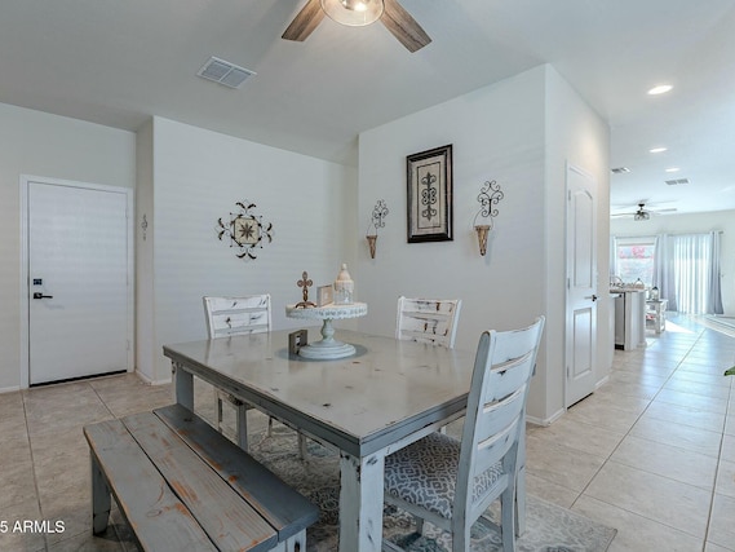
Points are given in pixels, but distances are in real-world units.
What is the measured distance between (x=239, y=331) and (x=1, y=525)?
1.28 metres

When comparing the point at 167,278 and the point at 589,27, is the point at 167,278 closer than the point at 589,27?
No

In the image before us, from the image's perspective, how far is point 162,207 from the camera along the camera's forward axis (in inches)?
150

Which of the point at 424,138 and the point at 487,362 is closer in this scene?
the point at 487,362

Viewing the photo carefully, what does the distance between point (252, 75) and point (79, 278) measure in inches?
105

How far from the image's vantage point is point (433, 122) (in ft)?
11.1

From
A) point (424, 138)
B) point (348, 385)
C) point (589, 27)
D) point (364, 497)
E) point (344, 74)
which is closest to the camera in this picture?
point (364, 497)

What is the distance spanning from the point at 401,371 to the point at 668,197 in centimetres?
873

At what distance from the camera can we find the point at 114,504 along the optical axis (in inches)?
75.9

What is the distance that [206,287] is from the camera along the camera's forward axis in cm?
410

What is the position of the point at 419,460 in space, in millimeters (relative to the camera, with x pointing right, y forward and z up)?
(183, 1344, -647)

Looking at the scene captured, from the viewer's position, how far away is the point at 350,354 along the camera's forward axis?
5.76 ft

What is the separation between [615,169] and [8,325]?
7570mm

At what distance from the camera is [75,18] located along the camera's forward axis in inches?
91.7

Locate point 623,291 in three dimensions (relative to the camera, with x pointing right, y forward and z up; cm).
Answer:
(359, 525, -22)

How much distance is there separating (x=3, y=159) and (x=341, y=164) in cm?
342

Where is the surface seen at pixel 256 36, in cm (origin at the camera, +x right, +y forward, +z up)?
(-69, 247, 150)

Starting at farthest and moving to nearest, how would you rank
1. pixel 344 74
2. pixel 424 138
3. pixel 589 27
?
pixel 424 138, pixel 344 74, pixel 589 27

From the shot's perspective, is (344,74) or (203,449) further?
(344,74)

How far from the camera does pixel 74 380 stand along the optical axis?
3.92 m

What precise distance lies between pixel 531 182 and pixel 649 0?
3.73ft

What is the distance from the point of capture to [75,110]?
3.65 meters

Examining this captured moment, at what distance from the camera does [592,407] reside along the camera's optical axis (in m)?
3.00
